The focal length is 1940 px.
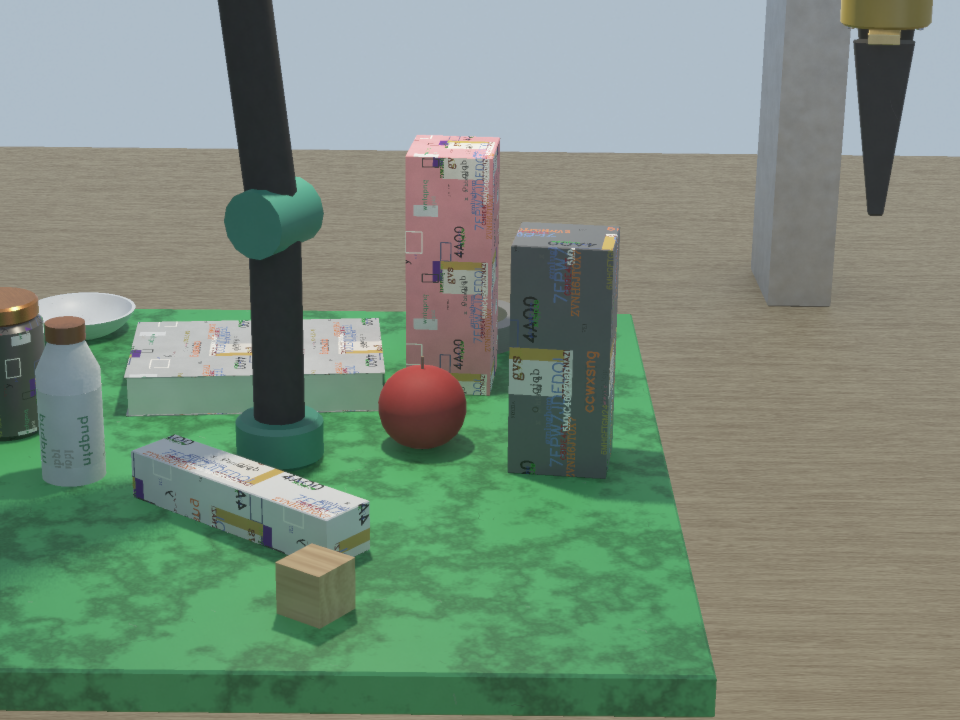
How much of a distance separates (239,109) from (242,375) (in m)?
0.268

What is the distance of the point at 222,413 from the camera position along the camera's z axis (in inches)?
63.89

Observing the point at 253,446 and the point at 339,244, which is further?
the point at 339,244

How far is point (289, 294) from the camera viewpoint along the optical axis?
147.4 cm

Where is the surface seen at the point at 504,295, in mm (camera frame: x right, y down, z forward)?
(58, -154, 4635)

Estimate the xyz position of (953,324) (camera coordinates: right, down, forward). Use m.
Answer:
(1.087, -0.082, 4.462)

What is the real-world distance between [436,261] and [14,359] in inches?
14.00

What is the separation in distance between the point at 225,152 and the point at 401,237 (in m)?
1.106

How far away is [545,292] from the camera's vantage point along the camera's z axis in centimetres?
145.7

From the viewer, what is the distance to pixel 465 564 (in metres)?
1.354

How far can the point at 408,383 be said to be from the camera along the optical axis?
152.6 cm

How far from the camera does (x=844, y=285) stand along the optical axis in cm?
474.1

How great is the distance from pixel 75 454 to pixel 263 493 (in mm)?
182

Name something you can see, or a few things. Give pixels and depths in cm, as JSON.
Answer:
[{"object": "box", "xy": [562, 349], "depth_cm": 147.0}, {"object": "bowl", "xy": [92, 309], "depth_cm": 185.3}]

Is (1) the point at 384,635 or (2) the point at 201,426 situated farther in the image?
(2) the point at 201,426

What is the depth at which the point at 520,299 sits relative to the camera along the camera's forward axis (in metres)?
1.462

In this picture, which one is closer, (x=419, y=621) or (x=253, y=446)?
(x=419, y=621)

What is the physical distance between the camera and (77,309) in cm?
185.2
